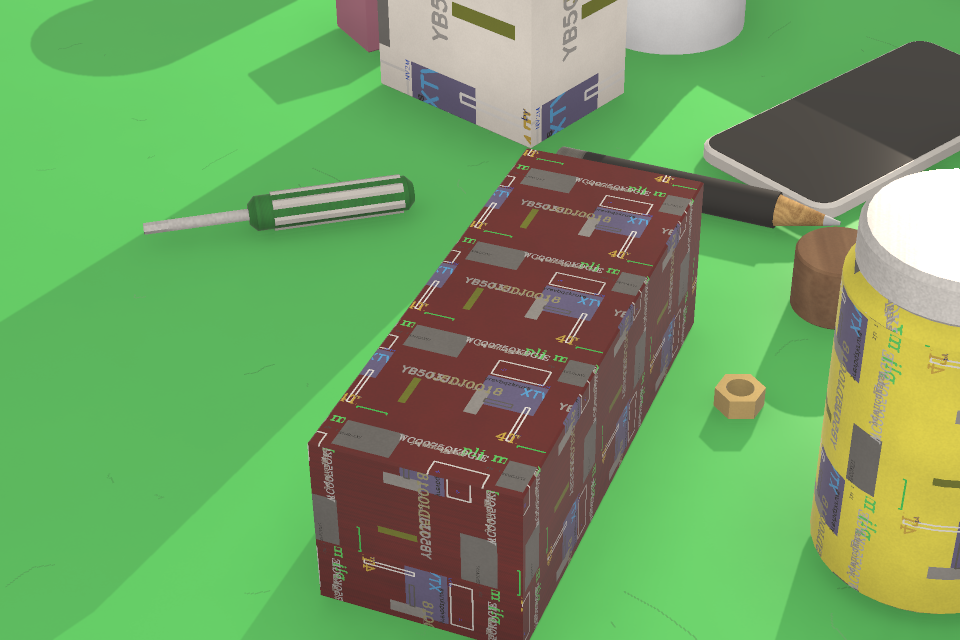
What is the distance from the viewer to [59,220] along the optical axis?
76.5 cm

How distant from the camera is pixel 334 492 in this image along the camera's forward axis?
55.0 centimetres

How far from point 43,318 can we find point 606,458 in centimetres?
24.1

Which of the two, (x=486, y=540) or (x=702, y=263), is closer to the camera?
(x=486, y=540)

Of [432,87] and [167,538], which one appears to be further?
[432,87]

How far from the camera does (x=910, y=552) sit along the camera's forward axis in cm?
55.0

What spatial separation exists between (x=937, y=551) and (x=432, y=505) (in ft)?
0.508

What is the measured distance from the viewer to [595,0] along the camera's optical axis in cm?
80.1

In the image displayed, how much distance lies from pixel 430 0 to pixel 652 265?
0.799ft

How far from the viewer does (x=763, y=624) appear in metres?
0.568

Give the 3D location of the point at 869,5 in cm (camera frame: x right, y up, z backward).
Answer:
(20.0, 16.1, -92.1)

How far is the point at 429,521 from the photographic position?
0.541 m

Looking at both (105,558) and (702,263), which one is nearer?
(105,558)

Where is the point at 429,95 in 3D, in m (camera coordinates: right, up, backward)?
(-0.024, 0.105, -0.839)

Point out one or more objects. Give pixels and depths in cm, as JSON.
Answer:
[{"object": "screwdriver", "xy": [309, 206], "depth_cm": 74.9}, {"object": "box", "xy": [507, 398], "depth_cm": 55.7}]

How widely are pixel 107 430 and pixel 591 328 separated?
186 mm

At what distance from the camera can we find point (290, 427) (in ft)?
2.133

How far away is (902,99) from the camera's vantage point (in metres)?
0.824
